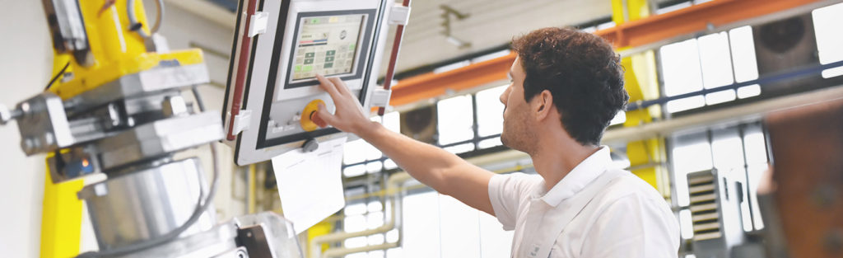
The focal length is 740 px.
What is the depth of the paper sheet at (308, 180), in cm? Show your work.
Edges: (298, 149), (298, 234)
Physical size: about 21.7 cm
Apparent size = 234 - 149 = 85 px
Depth = focal length * physical size / apparent size = 740 * 21.7 / 85 = 188.9 cm
